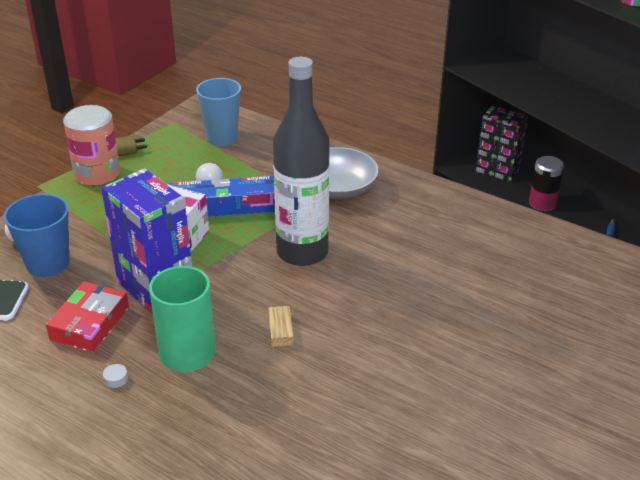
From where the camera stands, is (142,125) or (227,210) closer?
(227,210)

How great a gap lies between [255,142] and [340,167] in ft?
0.56

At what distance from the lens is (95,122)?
1405 millimetres

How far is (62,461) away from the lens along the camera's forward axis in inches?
40.63

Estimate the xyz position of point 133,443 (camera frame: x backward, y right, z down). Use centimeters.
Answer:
(-105.3, -21.5, 23.4)

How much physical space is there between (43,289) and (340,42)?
2.55 metres

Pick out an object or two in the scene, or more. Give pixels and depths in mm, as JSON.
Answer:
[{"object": "can", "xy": [92, 145], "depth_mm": 1412}, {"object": "plug", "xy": [129, 145], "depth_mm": 1524}]

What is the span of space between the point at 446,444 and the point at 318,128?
0.43 metres

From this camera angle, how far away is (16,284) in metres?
1.26

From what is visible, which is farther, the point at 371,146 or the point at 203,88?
the point at 371,146

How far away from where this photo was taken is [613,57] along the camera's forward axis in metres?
2.05

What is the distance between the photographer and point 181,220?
3.853ft

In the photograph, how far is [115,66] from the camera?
3.21 m

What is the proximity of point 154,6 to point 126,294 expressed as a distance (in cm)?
225.8

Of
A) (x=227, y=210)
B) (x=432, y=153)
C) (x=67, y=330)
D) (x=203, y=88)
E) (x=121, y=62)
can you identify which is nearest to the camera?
(x=67, y=330)

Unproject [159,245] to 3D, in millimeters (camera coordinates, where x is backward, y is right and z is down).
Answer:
(-1168, -205, 7)

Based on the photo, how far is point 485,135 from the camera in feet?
7.52

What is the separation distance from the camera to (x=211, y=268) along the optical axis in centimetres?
130.2
